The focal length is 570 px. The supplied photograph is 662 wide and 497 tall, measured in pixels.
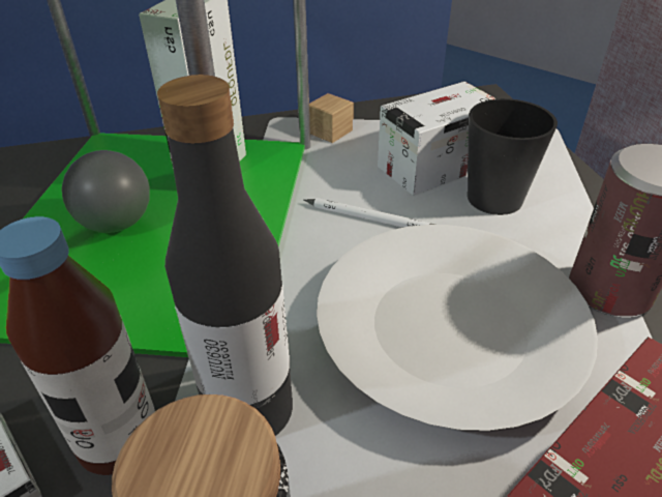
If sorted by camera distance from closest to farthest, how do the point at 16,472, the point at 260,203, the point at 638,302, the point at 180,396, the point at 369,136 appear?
the point at 16,472 → the point at 180,396 → the point at 638,302 → the point at 260,203 → the point at 369,136

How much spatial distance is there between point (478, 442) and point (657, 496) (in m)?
0.117

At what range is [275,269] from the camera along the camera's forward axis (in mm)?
295

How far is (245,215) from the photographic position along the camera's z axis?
27.4 cm

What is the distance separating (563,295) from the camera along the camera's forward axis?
1.456ft

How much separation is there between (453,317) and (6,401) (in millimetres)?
330

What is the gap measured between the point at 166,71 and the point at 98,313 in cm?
28.5

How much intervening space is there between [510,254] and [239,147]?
0.994 feet

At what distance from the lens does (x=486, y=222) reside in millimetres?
544

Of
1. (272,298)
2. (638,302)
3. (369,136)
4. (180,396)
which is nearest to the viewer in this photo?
(272,298)

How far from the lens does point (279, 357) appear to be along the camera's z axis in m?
0.334

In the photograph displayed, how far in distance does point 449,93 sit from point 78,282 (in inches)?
17.15

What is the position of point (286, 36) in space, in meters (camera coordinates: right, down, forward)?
(-0.068, -0.318, 0.855)

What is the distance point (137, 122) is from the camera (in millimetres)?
880

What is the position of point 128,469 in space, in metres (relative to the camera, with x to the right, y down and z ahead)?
(-0.079, 0.086, 0.221)

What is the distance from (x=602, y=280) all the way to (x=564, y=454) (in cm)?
19.1

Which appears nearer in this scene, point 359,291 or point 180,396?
point 180,396

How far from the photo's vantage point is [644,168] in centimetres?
39.0

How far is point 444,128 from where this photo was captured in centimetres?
54.5

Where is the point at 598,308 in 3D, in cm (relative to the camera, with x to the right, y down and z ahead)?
(21.0, 4.7, 44.8)

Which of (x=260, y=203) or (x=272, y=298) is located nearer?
(x=272, y=298)

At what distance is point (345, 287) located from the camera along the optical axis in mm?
456

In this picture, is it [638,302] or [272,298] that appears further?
[638,302]
